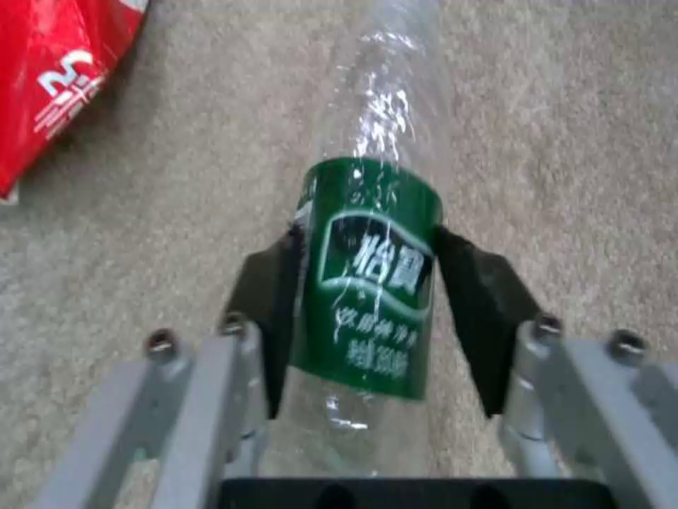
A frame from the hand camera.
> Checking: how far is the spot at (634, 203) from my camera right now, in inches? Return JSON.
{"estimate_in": 8.3}
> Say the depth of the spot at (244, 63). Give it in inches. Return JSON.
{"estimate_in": 7.4}
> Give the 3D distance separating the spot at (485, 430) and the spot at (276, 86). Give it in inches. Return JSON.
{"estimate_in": 7.0}
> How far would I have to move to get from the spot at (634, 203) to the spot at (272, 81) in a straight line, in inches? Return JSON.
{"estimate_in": 8.8}
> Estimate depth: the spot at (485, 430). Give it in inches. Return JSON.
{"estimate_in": 7.2}
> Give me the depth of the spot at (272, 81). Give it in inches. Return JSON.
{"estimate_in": 7.4}
